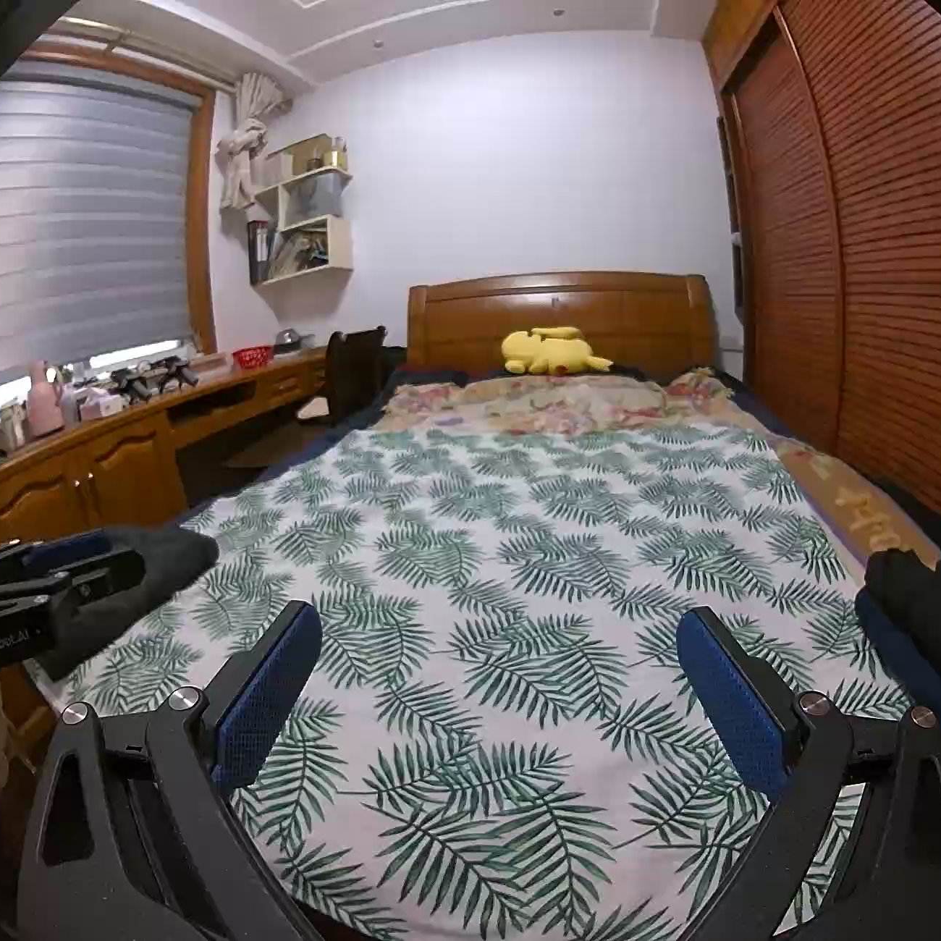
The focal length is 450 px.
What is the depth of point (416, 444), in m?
1.200
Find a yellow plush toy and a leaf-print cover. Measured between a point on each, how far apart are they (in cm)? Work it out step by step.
Yellow plush toy: at (556, 351), depth ≈ 179.2 cm
Leaf-print cover: at (496, 753), depth ≈ 31.9 cm
Difference across the image ≈ 80.0 cm
Depth difference = 179.2 - 31.9 = 147.3 cm
Straight-line distance = √(difference across the image² + depth difference²) = √(80.0² + 147.3²) = 167.6 cm
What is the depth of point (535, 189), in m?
1.819
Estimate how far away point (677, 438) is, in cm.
103.6
